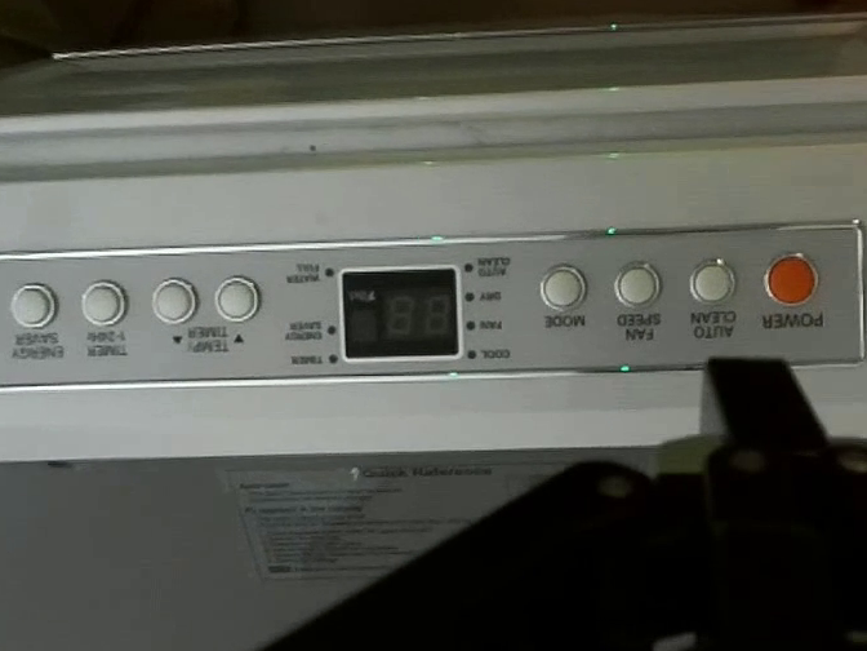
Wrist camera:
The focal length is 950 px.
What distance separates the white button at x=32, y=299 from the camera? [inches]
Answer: Roughly 13.2 inches.
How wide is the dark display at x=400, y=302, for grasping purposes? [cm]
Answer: Roughly 4.0 centimetres.
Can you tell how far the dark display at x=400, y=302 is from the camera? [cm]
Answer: Roughly 32.9 centimetres.
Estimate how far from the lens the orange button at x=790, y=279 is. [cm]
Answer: Roughly 32.1 centimetres.
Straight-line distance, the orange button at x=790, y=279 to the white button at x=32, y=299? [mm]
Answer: Roughly 265 millimetres.
